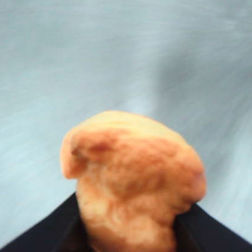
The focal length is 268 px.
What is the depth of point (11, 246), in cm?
7.1
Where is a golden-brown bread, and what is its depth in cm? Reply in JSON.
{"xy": [134, 185], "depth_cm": 7.9}
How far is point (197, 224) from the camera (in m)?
0.079
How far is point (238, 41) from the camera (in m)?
0.166
